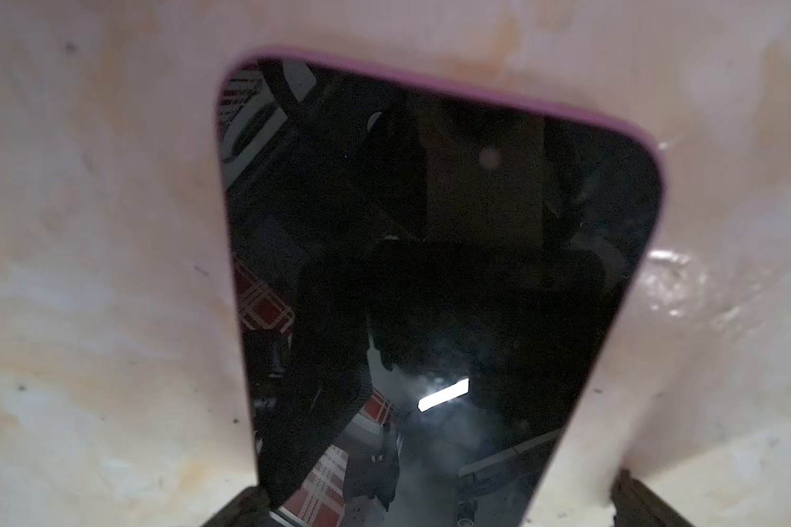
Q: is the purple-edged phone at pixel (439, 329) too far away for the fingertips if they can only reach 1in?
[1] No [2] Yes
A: 2
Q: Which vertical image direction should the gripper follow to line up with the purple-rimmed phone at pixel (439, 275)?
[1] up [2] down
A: 1
